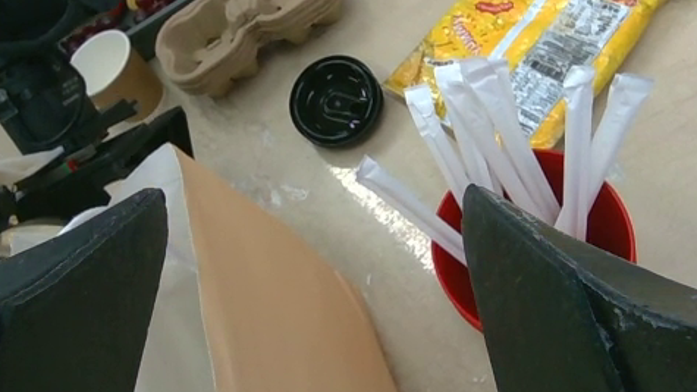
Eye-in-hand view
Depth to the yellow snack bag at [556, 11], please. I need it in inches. Approximately 19.9 inches
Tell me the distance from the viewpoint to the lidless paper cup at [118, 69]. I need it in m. Approximately 0.626 meters
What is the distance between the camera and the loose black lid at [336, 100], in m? Approximately 0.567 meters
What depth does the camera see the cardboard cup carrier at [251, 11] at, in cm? Approximately 60.5 centimeters
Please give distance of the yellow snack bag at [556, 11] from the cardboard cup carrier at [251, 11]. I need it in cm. Approximately 29.7 centimeters
